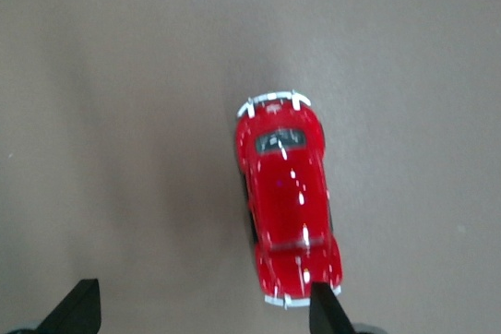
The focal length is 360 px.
<question>Looking at this frame, how far are the fingertips from the car at (280, 132) (cm)?</question>
<answer>8.2 cm</answer>
